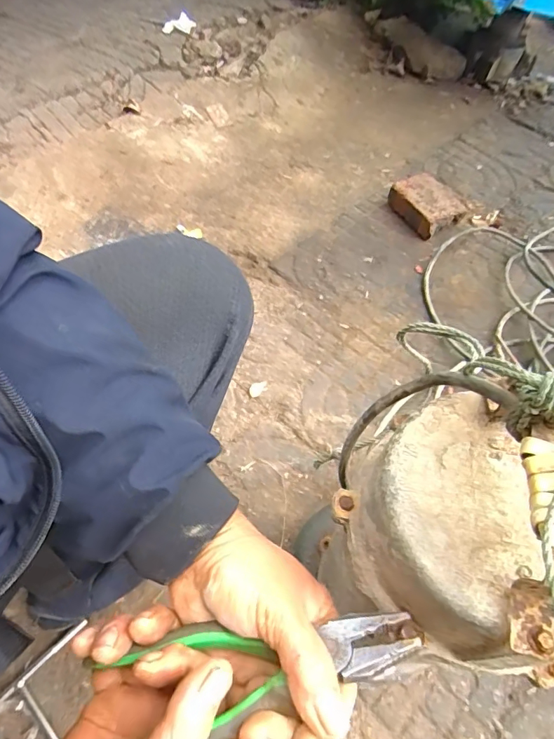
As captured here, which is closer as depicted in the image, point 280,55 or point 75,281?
point 75,281

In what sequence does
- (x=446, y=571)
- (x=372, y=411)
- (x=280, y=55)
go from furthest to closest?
(x=280, y=55) → (x=372, y=411) → (x=446, y=571)

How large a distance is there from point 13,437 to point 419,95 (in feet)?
5.348

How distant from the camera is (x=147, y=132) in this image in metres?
1.219

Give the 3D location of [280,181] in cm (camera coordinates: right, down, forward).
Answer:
(0.8, -47.0, 113.2)

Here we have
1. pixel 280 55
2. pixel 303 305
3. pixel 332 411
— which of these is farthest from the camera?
pixel 280 55

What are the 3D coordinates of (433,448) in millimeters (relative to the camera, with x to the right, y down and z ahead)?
(95, 48, 273)

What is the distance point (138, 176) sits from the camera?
3.698 feet

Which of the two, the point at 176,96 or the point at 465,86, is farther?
the point at 465,86

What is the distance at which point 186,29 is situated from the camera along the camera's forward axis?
4.868ft

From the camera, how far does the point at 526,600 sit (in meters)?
0.219

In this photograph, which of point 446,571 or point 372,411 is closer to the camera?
point 446,571

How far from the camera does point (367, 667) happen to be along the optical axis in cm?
25.1

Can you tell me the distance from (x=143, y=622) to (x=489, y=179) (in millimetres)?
1296

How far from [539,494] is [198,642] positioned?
208 millimetres

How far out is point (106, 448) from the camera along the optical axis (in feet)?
0.882

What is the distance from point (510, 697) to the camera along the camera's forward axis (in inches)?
22.27

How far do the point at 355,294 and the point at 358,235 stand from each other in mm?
193

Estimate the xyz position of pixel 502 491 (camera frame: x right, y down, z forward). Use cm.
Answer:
(13.0, 7.0, 26.1)

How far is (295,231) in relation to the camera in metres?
1.038

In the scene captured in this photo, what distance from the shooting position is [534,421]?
0.747 ft

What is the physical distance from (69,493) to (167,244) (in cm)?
20.4

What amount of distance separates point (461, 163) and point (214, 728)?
4.457ft
